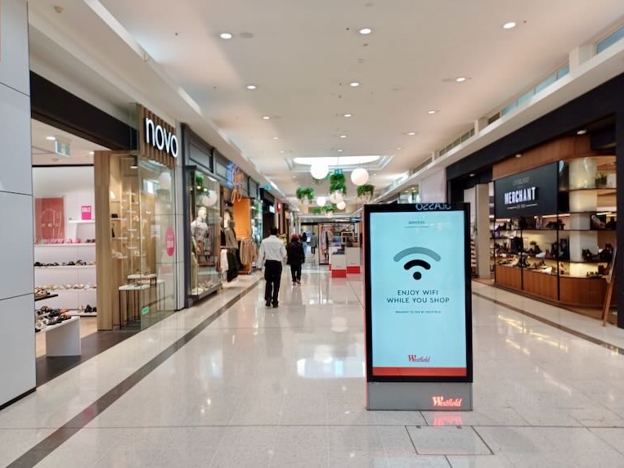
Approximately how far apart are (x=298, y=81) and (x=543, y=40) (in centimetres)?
387

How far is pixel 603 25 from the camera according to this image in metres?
5.75

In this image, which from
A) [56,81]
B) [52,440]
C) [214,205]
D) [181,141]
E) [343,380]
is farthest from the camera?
[214,205]

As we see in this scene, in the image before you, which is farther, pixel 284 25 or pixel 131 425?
pixel 284 25

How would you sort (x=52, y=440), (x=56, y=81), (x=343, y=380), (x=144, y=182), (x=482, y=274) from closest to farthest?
1. (x=52, y=440)
2. (x=343, y=380)
3. (x=56, y=81)
4. (x=144, y=182)
5. (x=482, y=274)

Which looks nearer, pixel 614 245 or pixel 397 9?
pixel 397 9

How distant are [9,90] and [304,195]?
18.5 metres

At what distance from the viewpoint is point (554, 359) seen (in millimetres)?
4723

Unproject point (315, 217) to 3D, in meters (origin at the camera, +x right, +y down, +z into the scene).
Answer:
(0.37, -1.90, 48.13)

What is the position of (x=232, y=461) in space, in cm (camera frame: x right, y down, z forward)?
(-49, 141, 263)

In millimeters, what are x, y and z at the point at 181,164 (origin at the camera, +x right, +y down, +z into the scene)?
(-2587, -1383, 8399)

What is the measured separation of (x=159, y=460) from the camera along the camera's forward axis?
2.67m

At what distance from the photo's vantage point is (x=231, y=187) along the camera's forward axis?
13.0m

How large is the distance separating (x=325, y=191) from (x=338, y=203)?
790 centimetres

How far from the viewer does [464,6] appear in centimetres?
514

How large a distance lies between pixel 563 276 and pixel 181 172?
761cm

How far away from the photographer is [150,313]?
22.9ft

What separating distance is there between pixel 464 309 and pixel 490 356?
1989mm

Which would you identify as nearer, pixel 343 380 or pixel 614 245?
pixel 343 380

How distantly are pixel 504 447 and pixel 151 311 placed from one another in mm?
5771

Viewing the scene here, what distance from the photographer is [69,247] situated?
8057mm

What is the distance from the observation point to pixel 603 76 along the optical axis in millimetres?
6036

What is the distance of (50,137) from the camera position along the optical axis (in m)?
6.43
